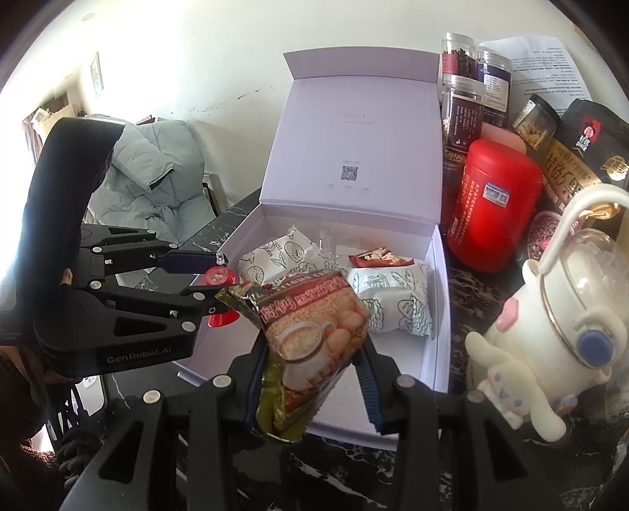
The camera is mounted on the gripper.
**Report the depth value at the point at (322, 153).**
11.0 inches

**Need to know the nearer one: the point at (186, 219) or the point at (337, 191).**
the point at (337, 191)

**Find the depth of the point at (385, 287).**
7.4 inches

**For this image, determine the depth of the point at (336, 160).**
10.8 inches

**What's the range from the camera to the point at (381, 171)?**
10.2 inches

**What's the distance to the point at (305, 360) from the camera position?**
3.3 inches

